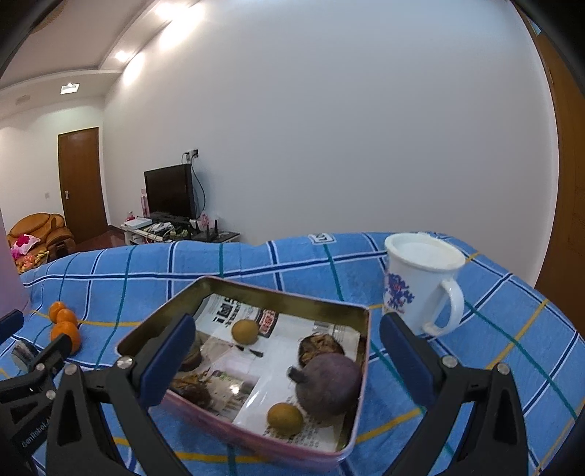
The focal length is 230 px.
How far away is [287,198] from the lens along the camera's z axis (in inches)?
52.64

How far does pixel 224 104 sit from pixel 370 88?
1007 millimetres

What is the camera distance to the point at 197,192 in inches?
66.62

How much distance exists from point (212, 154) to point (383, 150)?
1199 mm

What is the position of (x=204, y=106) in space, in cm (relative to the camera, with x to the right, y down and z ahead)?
(-63.0, -113.1, 140.7)

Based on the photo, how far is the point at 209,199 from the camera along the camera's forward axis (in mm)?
1676

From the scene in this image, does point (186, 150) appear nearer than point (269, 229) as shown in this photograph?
No

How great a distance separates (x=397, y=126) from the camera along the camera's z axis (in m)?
0.880

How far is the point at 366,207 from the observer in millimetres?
1117

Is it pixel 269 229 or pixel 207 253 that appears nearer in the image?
pixel 207 253

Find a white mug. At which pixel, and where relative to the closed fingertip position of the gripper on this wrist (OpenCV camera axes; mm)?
(420, 280), offset (129, -8, 58)

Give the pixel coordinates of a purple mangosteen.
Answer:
(327, 382)

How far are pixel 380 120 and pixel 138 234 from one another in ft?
6.969

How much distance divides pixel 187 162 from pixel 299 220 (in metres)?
1.088

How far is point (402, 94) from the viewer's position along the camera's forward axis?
2.597ft

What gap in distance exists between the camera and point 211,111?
139.4 cm

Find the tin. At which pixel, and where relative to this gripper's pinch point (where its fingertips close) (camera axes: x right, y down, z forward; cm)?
(251, 290), offset (-3.9, 0.8, 11.5)

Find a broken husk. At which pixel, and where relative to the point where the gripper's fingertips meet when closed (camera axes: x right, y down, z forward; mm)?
[321,346], offset (30, 47, 53)

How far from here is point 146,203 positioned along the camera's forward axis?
2.065 meters

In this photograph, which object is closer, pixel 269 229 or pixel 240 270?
pixel 240 270

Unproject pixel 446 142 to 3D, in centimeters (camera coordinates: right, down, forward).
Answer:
(77.3, -51.6, 77.1)
